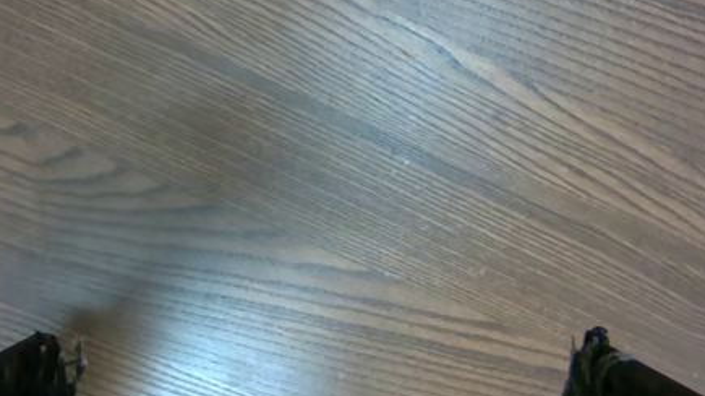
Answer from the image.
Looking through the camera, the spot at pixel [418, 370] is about 397 mm away.
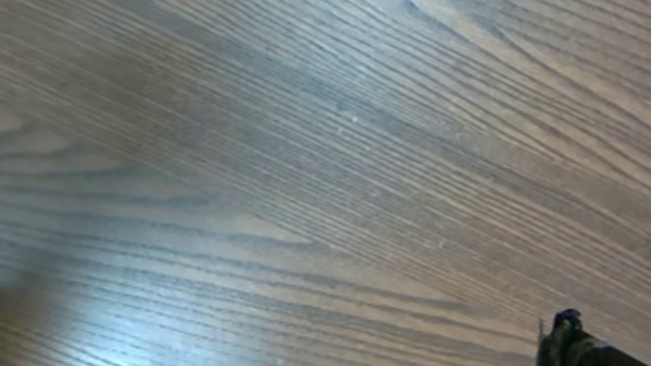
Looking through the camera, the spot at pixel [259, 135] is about 353 mm away.
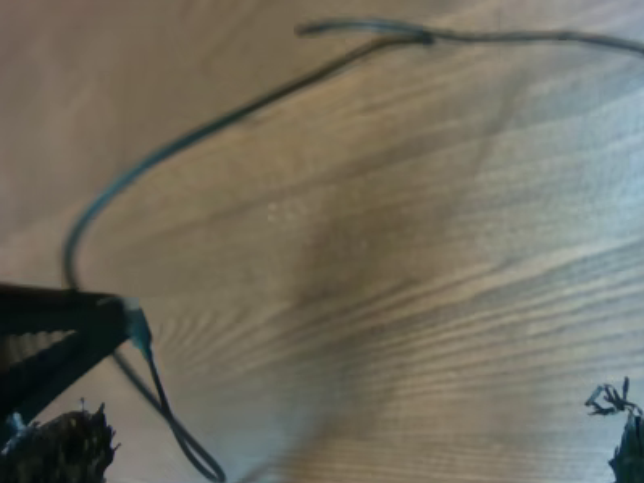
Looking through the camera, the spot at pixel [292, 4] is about 412 mm away.
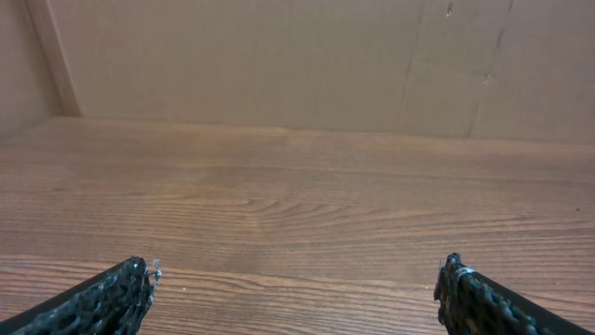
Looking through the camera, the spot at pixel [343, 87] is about 583 mm away.
